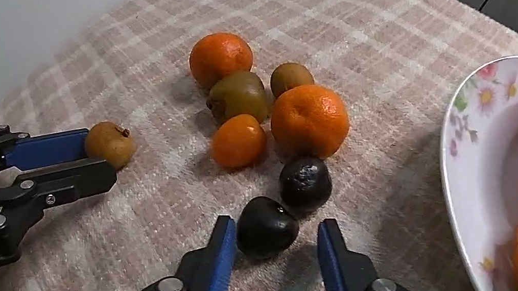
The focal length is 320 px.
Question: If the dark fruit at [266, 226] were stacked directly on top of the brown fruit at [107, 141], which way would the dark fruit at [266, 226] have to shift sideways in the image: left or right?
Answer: left

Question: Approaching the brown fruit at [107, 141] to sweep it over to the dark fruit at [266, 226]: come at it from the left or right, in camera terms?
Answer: left

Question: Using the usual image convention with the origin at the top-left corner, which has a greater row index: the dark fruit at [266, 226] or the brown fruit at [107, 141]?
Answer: the dark fruit

